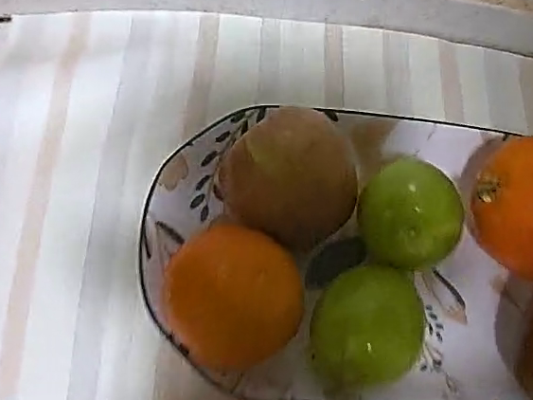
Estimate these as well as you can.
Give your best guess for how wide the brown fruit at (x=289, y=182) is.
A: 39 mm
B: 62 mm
B
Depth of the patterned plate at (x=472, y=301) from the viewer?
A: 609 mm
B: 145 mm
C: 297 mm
C
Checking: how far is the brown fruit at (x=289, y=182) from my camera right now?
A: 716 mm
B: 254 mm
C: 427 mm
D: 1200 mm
B
